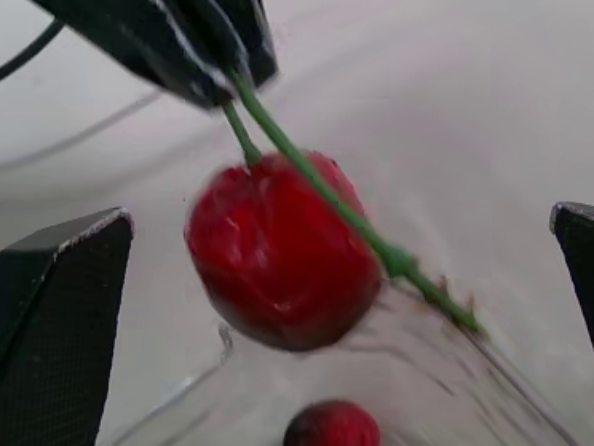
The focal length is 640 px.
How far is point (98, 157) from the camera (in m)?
0.294
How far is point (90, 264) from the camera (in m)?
0.081
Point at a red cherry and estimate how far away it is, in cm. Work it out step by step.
Location: (289, 272)
Opposite edges: (207, 187), (345, 333)
Size in the image = √((345 - 207)² + (333 - 187)²) = 201 px
True size ≈ 3.0 cm
Depth = focal length · true size / size in the image = 640 · 3.0 / 201 = 9.6 cm
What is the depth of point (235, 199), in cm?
9.0
